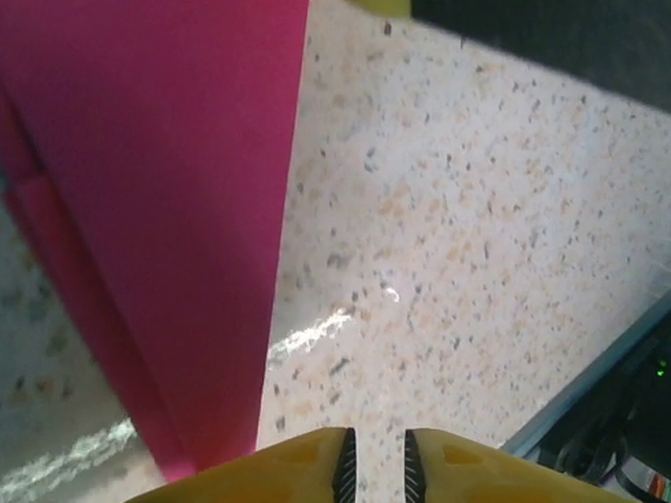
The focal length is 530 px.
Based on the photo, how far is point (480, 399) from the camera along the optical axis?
18.5 cm

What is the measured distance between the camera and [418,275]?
0.129 metres

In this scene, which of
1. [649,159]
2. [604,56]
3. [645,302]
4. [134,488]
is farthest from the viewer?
[645,302]

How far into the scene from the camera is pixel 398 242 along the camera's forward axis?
0.119m

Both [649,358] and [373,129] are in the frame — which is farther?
[649,358]

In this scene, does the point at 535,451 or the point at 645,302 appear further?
the point at 645,302

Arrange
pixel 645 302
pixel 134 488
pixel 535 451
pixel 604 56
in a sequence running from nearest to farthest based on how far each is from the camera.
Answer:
1. pixel 604 56
2. pixel 134 488
3. pixel 535 451
4. pixel 645 302

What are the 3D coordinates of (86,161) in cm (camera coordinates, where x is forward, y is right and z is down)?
(6.9, -3.1, -1.1)

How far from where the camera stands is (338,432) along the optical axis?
0.277ft

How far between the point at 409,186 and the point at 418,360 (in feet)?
0.180

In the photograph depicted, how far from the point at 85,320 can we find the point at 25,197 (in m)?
0.020

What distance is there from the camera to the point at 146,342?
85 millimetres

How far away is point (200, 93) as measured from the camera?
7.5cm

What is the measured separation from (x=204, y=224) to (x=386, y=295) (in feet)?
0.175

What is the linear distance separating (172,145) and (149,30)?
0.015 metres

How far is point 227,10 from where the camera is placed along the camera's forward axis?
7.3 cm

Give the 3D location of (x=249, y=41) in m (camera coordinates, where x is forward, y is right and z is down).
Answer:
(0.077, -0.012, -0.030)

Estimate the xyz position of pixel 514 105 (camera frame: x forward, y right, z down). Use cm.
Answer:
(12.7, 4.4, -3.6)

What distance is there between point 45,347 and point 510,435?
0.198 m

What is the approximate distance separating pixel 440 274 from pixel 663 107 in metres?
0.093

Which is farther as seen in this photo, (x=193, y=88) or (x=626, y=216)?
(x=626, y=216)

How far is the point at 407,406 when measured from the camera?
15.2 centimetres

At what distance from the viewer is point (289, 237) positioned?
9.7 centimetres
